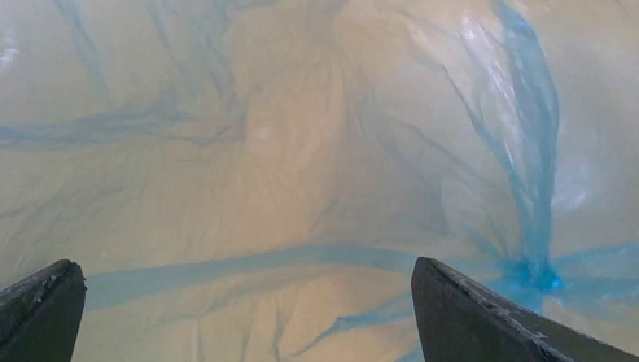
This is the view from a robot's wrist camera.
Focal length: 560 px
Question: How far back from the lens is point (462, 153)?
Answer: 29.8 cm

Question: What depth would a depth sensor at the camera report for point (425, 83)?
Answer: 30.0 cm

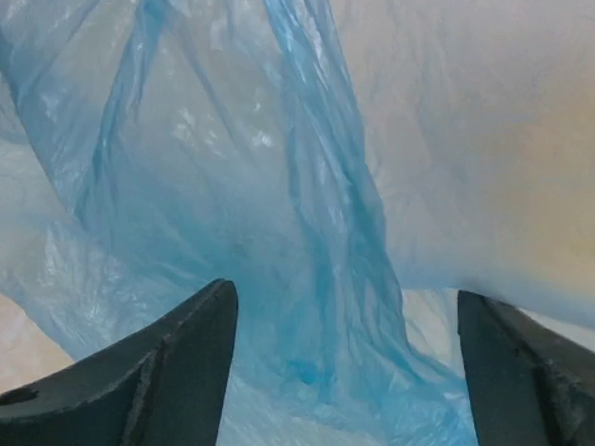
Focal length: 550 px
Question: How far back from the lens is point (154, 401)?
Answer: 8.9 cm

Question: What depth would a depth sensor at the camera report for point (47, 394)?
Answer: 7.8 cm

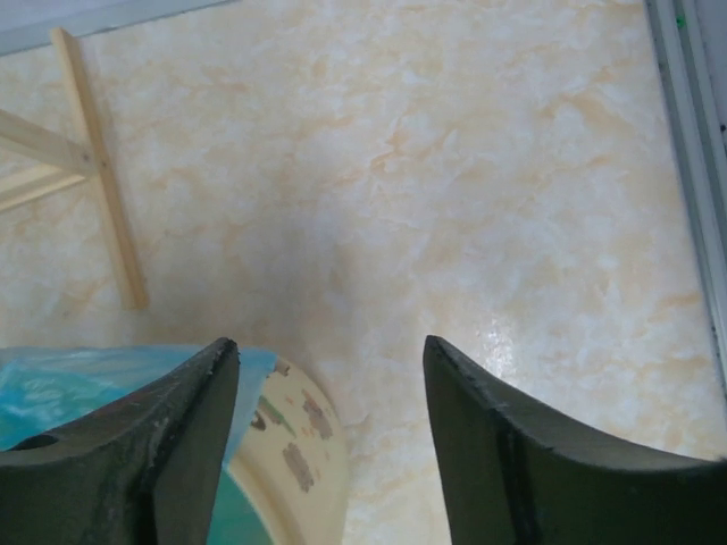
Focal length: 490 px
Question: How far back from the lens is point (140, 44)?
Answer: 45.7 cm

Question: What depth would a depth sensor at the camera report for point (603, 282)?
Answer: 41.4 cm

